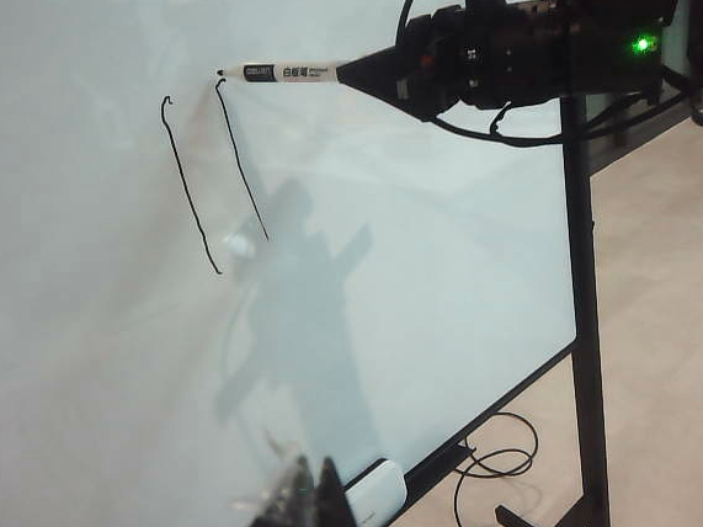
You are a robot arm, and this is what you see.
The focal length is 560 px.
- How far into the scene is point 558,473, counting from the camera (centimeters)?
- Looks like 151.6 cm.
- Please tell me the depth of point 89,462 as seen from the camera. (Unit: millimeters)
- Close to 468 mm.
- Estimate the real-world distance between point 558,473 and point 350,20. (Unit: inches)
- Looks like 54.8 in.
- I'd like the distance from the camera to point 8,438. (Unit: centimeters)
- 42.8 cm from the camera.
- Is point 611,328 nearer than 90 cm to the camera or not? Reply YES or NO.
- NO.
